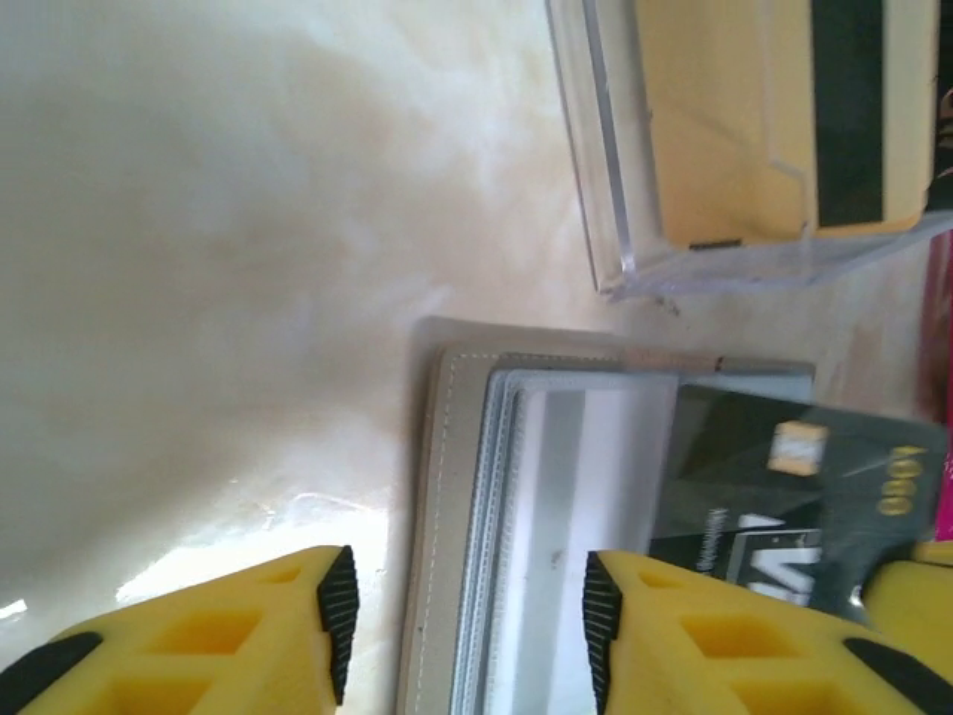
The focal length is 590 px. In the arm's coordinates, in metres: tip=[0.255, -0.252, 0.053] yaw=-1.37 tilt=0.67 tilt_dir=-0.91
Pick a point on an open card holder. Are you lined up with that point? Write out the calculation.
Open card holder: at (553, 492)
Going straight down, the gripper lands at: (363, 495)
Error right in the image ≈ 0.044 m
Error up in the image ≈ -0.006 m
Image right, in the arm's axes = (cos(yaw), sin(yaw)) = (cos(-1.37), sin(-1.37)) = (0.199, -0.980)
Image up, in the arm's axes = (-sin(yaw), cos(yaw)) = (0.980, 0.199)
Move = error right × image right + error up × image up = 0.044 × (0.199, -0.980) + (-0.006) × (0.980, 0.199) = (0.003, -0.044) m
Target = tip + move = (0.255, -0.252) + (0.003, -0.044) = (0.258, -0.296) m
Length of the move = √(0.003² + (-0.044)²) = 0.044 m
Lined up (within 0.02 m)? 0.044 ≥ 0.02, so no
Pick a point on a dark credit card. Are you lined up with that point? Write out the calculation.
Dark credit card: at (775, 477)
Going straight down, the gripper lands at: (363, 495)
Error right in the image ≈ 0.081 m
Error up in the image ≈ 0.001 m
Image right, in the arm's axes = (cos(yaw), sin(yaw)) = (cos(-1.37), sin(-1.37)) = (0.199, -0.980)
Image up, in the arm's axes = (-sin(yaw), cos(yaw)) = (0.980, 0.199)
Move = error right × image right + error up × image up = 0.081 × (0.199, -0.980) + 0.001 × (0.980, 0.199) = (0.017, -0.079) m
Target = tip + move = (0.255, -0.252) + (0.017, -0.079) = (0.272, -0.331) m
Length of the move = √(0.017² + (-0.079)²) = 0.081 m
Lined up (within 0.02 m)? 0.081 ≥ 0.02, so no
